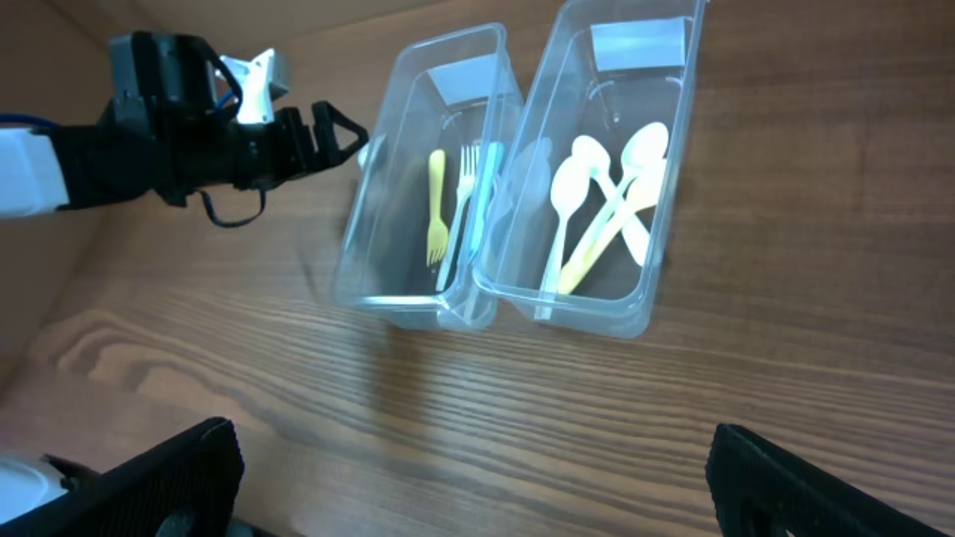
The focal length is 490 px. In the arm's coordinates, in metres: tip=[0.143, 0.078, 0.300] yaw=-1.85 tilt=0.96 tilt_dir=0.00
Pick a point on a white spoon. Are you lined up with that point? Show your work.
White spoon: at (588, 149)
Where the gripper would land if it went straight down: (633, 497)
Gap right in the image: about 0.003 m
Gap up in the image: about 0.316 m
Image right, in the arm's axes = (cos(yaw), sin(yaw)) = (cos(-1.85), sin(-1.85)) = (-0.276, -0.961)
Image up, in the arm's axes = (-sin(yaw), cos(yaw)) = (0.961, -0.276)
Move = gap right * image right + gap up * image up = 0.003 * (-0.276, -0.961) + 0.316 * (0.961, -0.276) = (0.303, -0.090) m
Goal = tip + move = (0.143, 0.078) + (0.303, -0.090) = (0.446, -0.012) m
Distance to move = sqrt(0.303^2 + (-0.090)^2) = 0.316 m
Lined up (within 0.02 m)? 0.316 >= 0.02, so no
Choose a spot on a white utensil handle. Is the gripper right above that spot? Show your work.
White utensil handle: at (445, 261)
Where the gripper would land if it went straight down: (633, 497)
Gap right in the image: about -0.157 m
Gap up in the image: about 0.225 m
Image right, in the arm's axes = (cos(yaw), sin(yaw)) = (cos(-1.85), sin(-1.85)) = (-0.276, -0.961)
Image up, in the arm's axes = (-sin(yaw), cos(yaw)) = (0.961, -0.276)
Move = gap right * image right + gap up * image up = -0.157 * (-0.276, -0.961) + 0.225 * (0.961, -0.276) = (0.260, 0.089) m
Goal = tip + move = (0.143, 0.078) + (0.260, 0.089) = (0.403, 0.167) m
Distance to move = sqrt(0.260^2 + 0.089^2) = 0.275 m
Lined up (within 0.02 m)? 0.275 >= 0.02, so no
